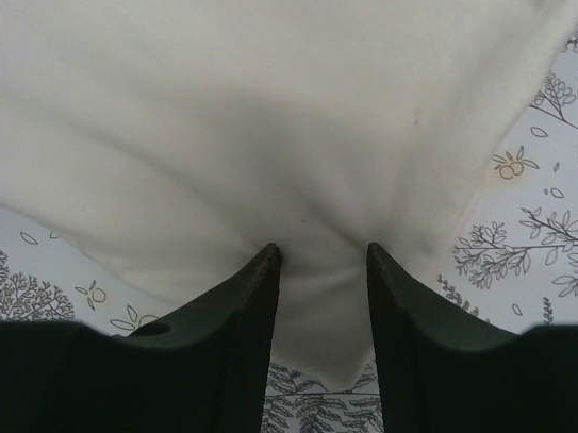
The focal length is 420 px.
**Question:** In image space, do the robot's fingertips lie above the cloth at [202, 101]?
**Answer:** no

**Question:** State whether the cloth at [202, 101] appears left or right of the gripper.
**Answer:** left

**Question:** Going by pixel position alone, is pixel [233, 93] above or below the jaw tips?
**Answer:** above

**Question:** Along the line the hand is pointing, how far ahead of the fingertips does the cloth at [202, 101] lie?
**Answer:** 3.9 cm

